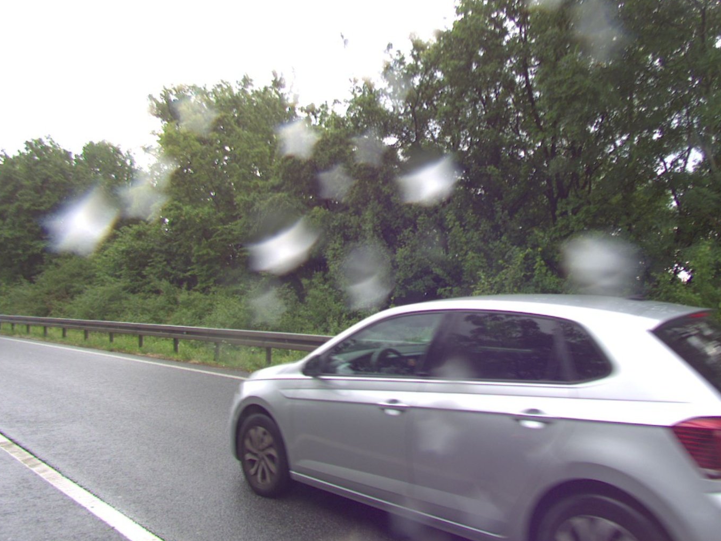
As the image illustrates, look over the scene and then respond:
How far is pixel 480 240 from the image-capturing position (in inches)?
444

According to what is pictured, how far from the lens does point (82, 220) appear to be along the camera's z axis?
33758 millimetres

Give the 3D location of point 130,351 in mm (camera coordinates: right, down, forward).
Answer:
(-6058, 2110, 14665)

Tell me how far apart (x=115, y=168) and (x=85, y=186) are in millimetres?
10258

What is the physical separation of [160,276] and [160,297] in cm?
88

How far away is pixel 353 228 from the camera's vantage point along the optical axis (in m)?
16.1

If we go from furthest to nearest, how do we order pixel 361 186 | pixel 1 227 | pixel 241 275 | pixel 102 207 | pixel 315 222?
pixel 102 207
pixel 1 227
pixel 241 275
pixel 315 222
pixel 361 186

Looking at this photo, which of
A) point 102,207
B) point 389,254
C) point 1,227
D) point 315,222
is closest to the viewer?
point 389,254

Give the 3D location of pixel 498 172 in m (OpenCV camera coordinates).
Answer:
(2.93, -2.01, 11.10)

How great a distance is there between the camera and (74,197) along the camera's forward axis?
35349 mm

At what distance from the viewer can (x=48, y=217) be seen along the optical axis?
108 feet

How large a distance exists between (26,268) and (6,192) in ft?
14.8

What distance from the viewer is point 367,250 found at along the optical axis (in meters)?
12.7

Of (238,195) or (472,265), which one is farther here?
(238,195)

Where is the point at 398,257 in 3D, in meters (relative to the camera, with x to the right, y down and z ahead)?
(0.86, -0.28, 11.83)

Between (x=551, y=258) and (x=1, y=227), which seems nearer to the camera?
(x=551, y=258)

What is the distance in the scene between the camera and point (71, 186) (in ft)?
113

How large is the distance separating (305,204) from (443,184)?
582 cm

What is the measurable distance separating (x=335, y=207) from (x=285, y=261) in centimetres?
292

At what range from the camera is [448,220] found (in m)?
12.5

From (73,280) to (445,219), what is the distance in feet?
67.1

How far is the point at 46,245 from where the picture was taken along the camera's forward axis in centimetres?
3257

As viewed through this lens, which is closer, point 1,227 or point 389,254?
point 389,254
